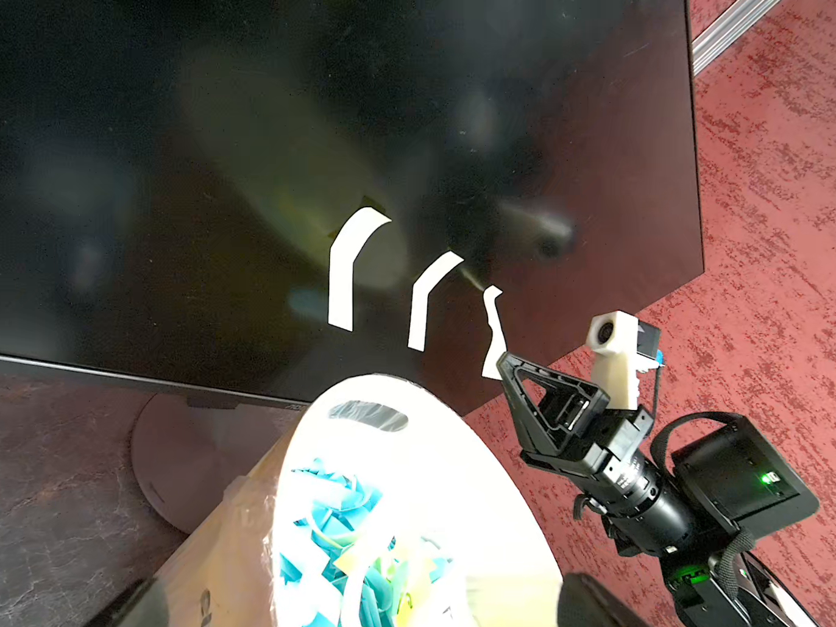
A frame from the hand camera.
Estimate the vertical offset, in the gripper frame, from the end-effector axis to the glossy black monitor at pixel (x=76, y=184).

up by 7.3 centimeters

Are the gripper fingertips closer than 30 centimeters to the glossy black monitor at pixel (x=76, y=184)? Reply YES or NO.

YES

